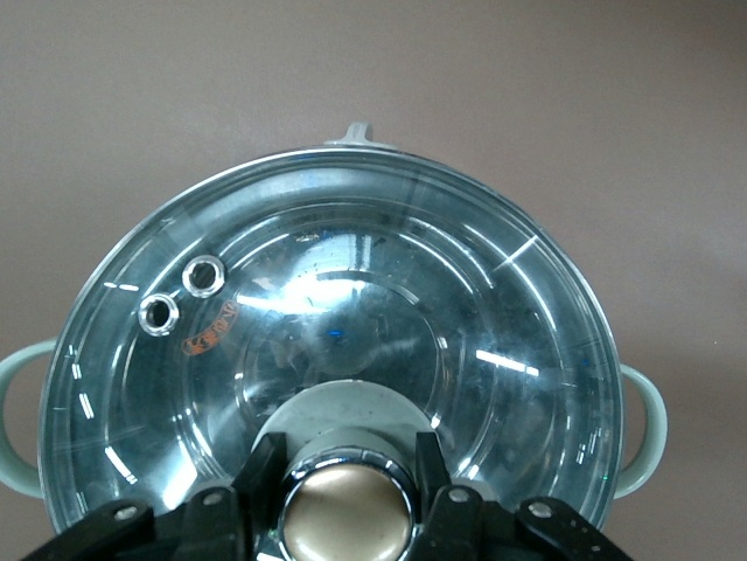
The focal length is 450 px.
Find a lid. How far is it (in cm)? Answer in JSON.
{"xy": [309, 268], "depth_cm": 21.2}
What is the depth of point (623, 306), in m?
0.338
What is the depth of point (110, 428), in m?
0.190
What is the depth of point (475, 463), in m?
0.212
